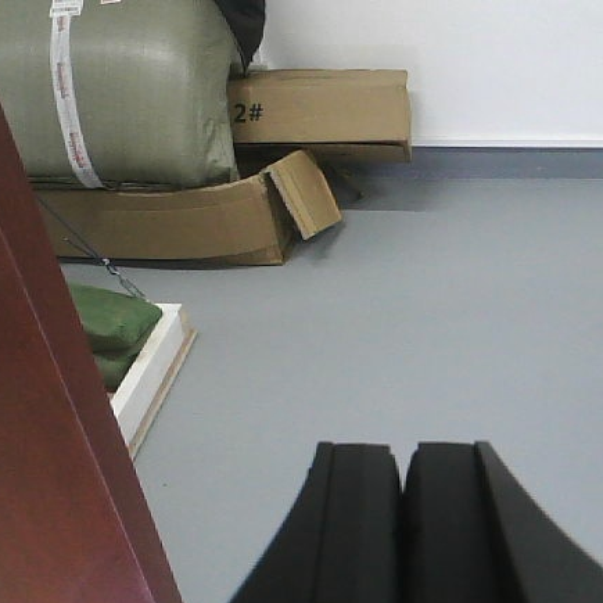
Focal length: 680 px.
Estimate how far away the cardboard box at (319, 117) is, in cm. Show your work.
Physical size ≈ 26.2 cm
Endpoints: (319, 159), (321, 71)
Size in the image = √((321 − 319)² + (159 − 71)²) = 88 px
Distance from the camera = focal length × physical size ÷ size in the image = 680 × 26.2 ÷ 88 = 202.5 cm
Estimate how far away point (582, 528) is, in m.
1.192
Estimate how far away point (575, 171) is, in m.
2.297
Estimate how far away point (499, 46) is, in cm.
207.3
